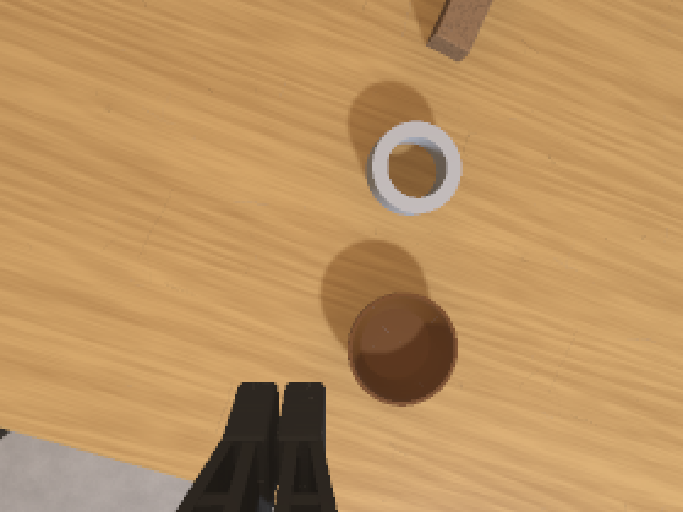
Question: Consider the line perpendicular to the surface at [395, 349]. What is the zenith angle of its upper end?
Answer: ~0 degrees

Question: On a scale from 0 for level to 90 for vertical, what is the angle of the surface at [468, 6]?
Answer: ~0 degrees

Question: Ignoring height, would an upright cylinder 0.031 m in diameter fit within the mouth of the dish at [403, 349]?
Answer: yep

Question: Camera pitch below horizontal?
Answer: ~82 degrees

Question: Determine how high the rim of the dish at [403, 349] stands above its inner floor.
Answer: ~0.018 m

